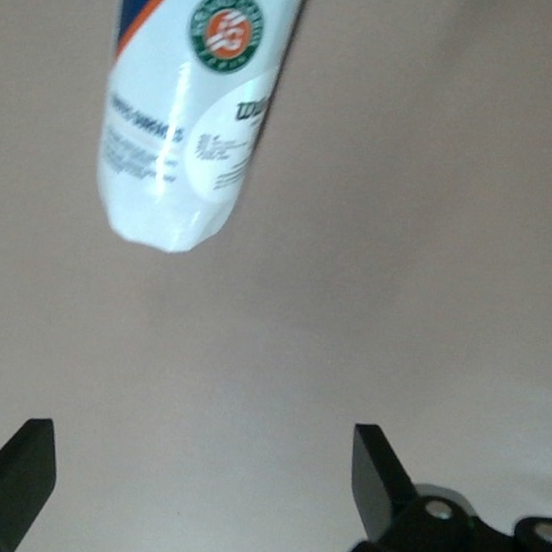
the can at [211, 7] relative to gripper ... Right by 0.1 centimeters; up by 15.0 centimeters; forward by 2.8 centimeters
